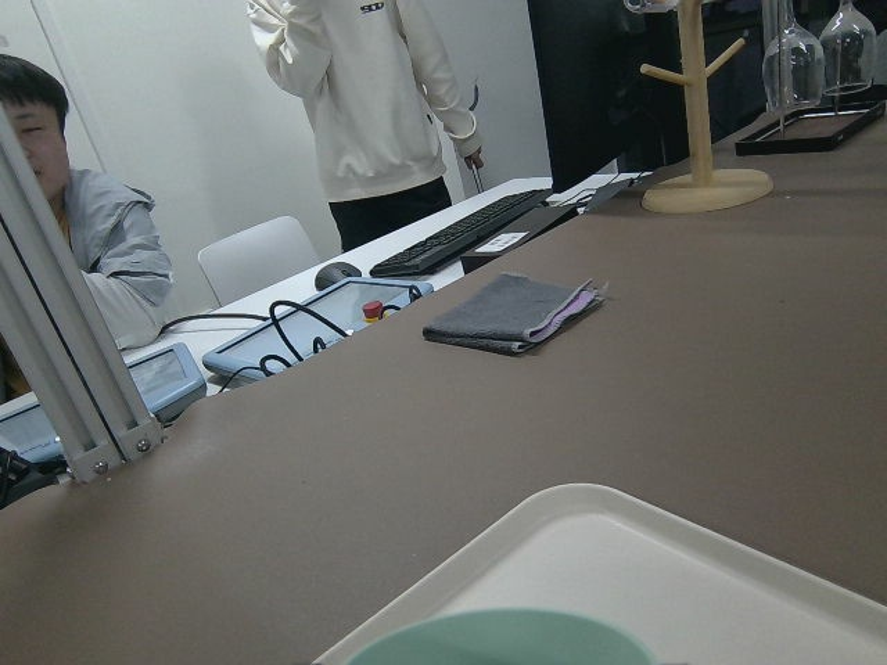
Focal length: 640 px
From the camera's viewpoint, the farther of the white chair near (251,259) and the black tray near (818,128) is the white chair.
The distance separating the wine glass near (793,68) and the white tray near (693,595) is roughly 90.3 centimetres.
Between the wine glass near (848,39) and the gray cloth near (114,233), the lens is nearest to the wine glass.
